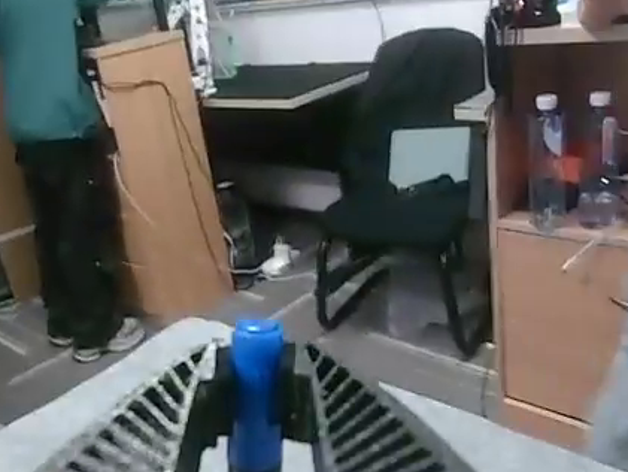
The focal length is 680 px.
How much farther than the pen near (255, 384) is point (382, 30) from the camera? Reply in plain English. Depth difference is 1.89 metres.
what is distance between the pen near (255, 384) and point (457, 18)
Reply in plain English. Straight line: 1.87 metres.
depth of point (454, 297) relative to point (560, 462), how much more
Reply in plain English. By about 1.16 metres.
